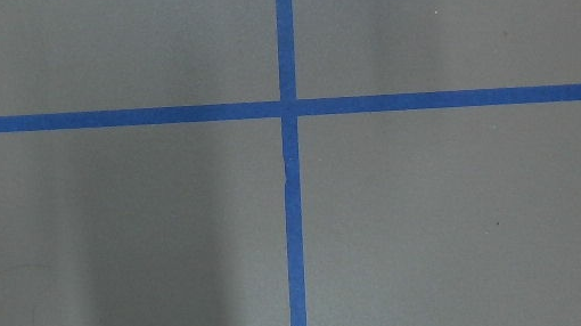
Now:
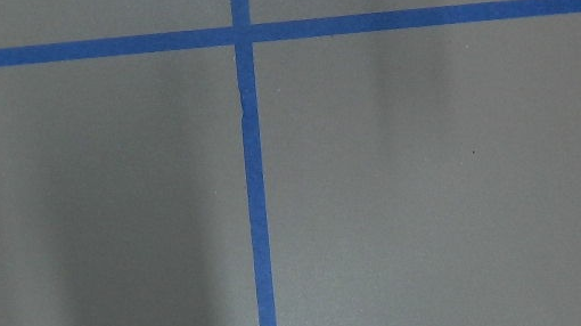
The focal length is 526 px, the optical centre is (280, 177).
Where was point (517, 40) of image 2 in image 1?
[540, 122]
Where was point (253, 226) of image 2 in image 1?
[291, 284]
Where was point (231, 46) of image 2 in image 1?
[278, 118]
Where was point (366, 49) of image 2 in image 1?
[401, 126]
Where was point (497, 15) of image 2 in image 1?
[522, 99]
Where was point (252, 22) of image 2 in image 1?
[298, 97]
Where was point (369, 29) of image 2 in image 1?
[405, 107]
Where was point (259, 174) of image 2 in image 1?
[298, 236]
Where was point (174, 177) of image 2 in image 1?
[220, 236]
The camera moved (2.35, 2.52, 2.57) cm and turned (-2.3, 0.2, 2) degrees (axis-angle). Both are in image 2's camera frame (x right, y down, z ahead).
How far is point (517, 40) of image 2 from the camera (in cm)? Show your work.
Match in image 1: (540, 122)
Lens distortion: small
With the camera's turn undone = (540, 122) rotated by (2.3, -0.2, -2) degrees = (537, 92)
Shift in y = 92 - 40 = 52 px
Pixels from centre = 92 - 177 = -85 px
Depth = (focal length * move down - pixels from centre * move ahead) / shift = (526 * 2.52 - (-85) * 2.57) / 52 = (1325.52 - (-218.45)) / 52 = 1543.97 / 52 = 29.7 cm
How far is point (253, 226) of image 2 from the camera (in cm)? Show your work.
Match in image 1: (291, 284)
Lens distortion: small
With the camera's turn undone = (291, 284) rotated by (2.3, -0.2, -2) degrees = (292, 262)
Shift in x = 292 - 253 = 39 px
Pixels from centre = 292 - 280 = 12 px
Depth = (focal length * move right - pixels from centre * move ahead) / shift = (526 * 2.35 - 12 * 2.57) / 39 = (1236.1 - 30.84) / 39 = 1205.26 / 39 = 30.9 cm
